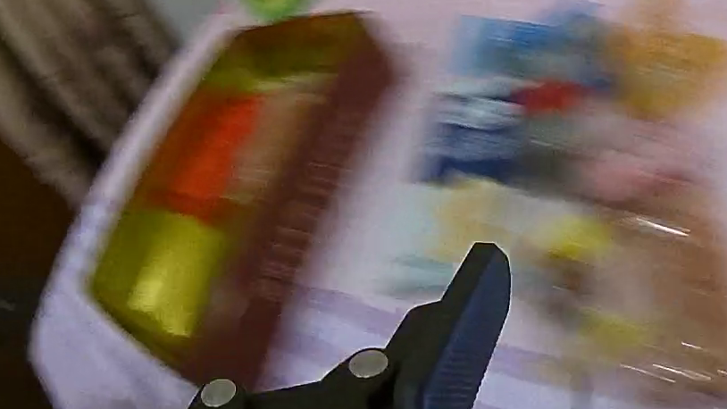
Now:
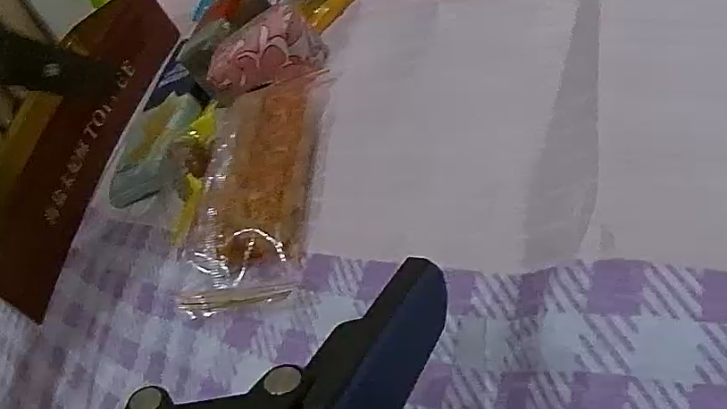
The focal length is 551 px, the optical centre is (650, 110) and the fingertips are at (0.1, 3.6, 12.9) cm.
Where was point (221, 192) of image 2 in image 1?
[651, 332]
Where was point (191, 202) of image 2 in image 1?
[595, 334]
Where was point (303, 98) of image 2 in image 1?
[715, 230]
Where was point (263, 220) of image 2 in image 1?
[715, 371]
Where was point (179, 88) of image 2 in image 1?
[490, 173]
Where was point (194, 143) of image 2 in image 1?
[562, 258]
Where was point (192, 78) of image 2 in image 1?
[512, 165]
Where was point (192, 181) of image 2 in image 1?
[584, 308]
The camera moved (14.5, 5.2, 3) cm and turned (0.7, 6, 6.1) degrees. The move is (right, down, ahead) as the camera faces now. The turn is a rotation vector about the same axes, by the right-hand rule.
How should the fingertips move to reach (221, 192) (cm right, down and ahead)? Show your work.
Match in image 1: (651, 332)
Lens distortion: too large to triangulate
Estimated depth ≈ 15.3 cm
Right of the camera ≈ -15.6 cm
Down from the camera ≈ 3.0 cm
Offset = (right, down, depth) − fingertips = (-15.6, 3.0, 15.3) − (0.1, 3.6, 12.9) = (-15.7, -0.6, 2.4) cm
Would the fingertips close on that exact spot? no
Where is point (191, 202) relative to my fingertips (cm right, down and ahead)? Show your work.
Match in image 1: (595, 334)
Lens distortion: too large to triangulate
Estimated depth ≈ 16.2 cm
Right of the camera ≈ -18.5 cm
Down from the camera ≈ 3.7 cm
Offset = (right, down, depth) − fingertips = (-18.5, 3.7, 16.2) − (0.1, 3.6, 12.9) = (-18.6, 0.1, 3.3) cm
Would the fingertips close on that exact spot? no
